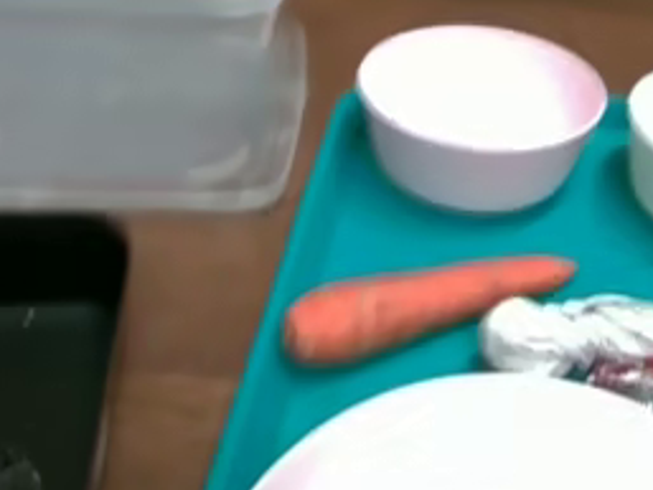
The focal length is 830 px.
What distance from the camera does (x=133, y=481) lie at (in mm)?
286

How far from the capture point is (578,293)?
1.128 feet

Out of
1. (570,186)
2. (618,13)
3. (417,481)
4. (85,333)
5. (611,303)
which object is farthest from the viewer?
(618,13)

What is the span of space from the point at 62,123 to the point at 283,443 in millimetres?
176

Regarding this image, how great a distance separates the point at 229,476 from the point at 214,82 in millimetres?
165

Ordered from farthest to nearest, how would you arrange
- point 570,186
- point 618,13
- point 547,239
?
point 618,13 > point 570,186 > point 547,239

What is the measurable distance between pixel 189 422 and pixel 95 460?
4.2cm

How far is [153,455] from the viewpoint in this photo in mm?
293

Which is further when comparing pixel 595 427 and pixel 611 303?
pixel 611 303

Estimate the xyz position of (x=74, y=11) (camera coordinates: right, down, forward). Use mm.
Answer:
(-95, -90, 326)

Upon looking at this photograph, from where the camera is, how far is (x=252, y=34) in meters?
0.335

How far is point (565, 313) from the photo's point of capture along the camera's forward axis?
0.298m

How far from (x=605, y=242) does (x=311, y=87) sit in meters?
0.196

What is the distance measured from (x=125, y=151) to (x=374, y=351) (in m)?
0.153

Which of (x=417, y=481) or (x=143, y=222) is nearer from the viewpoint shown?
(x=417, y=481)

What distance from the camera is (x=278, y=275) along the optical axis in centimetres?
33.3

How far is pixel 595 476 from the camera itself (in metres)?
0.264

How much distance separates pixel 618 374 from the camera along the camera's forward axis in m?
0.285

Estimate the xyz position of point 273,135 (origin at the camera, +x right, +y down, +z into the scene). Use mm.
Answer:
(-26, -56, 428)

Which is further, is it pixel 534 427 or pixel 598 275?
pixel 598 275

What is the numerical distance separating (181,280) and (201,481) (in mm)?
99

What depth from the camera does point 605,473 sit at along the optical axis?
264 mm

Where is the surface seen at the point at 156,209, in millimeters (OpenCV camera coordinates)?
(-76, -17, 388)
